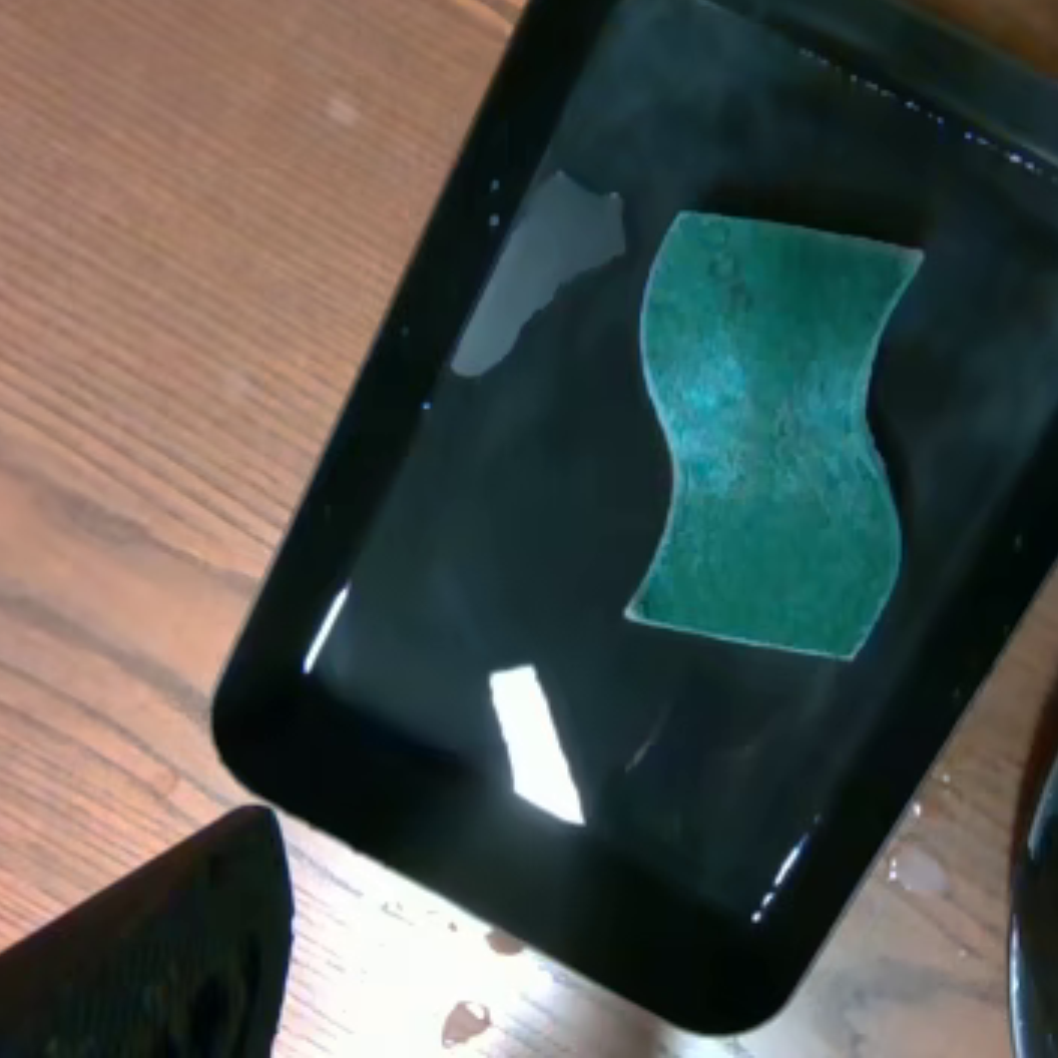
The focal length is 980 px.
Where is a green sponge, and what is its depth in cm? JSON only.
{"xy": [773, 296], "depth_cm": 27.6}
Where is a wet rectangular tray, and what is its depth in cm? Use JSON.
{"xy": [632, 782], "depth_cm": 31.1}
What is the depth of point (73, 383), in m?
0.315
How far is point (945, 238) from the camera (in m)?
0.280
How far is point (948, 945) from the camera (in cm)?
30.7
